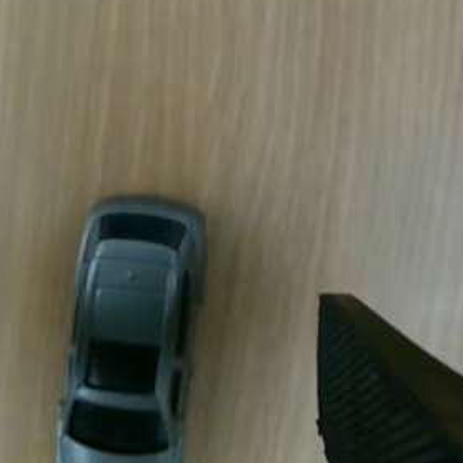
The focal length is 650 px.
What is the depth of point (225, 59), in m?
0.15
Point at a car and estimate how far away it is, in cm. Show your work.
Position in the image: (139, 273)
Opposite edges: (69, 353), (192, 368)
Apparent size = √((192 - 69)² + (368 - 353)²) = 124 px
Actual size ≈ 2.4 cm
Distance from the camera = focal length × actual size / apparent size = 650 × 2.4 / 124 = 12.6 cm
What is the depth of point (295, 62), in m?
0.15
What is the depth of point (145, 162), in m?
0.15
